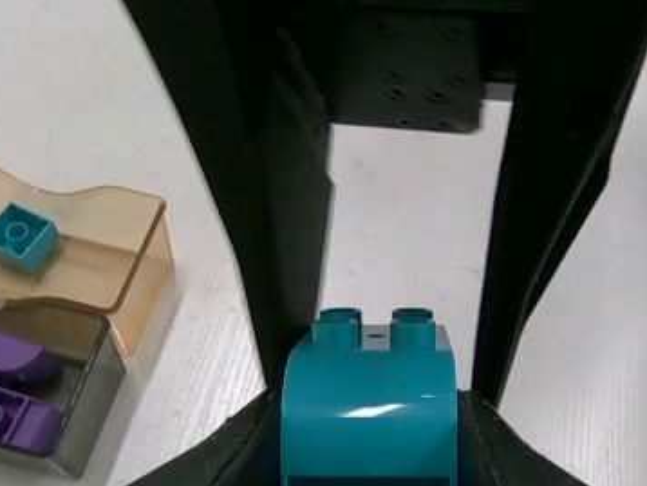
> Point to a teal lego, then give the depth in cm.
(369, 427), 12.2 cm
